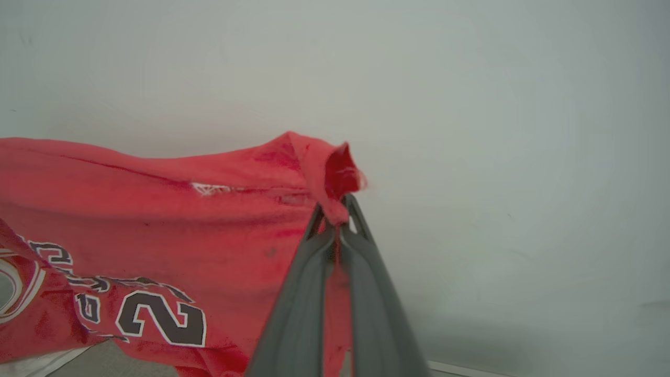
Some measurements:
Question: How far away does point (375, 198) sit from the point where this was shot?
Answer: About 28.5 cm.

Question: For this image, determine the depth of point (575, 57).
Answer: About 18.6 cm.

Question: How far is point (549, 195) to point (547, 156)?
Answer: About 4.5 cm.

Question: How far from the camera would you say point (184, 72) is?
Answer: About 24.4 cm.

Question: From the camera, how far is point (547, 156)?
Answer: About 22.9 cm.

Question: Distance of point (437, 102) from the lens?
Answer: About 22.1 cm.

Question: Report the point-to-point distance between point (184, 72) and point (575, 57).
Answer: About 33.4 cm.

